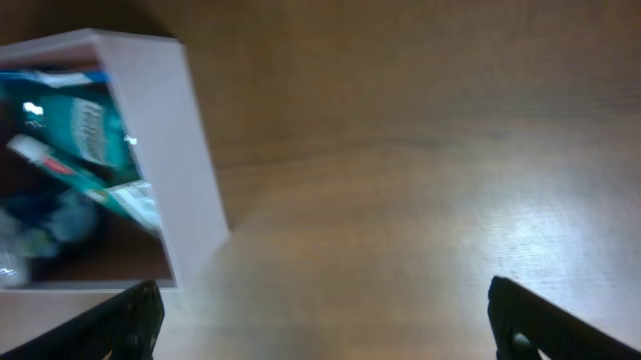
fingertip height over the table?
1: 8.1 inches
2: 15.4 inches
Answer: 1
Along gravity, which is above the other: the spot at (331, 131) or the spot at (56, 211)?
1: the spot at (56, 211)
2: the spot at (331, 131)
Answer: 1
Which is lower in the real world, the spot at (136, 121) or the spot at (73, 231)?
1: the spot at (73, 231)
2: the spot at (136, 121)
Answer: 1
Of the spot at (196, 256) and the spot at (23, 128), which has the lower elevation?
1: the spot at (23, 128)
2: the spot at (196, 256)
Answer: 1
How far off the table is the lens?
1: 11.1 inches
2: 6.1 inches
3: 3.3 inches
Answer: 1
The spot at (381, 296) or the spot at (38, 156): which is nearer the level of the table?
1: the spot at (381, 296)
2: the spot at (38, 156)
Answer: 1
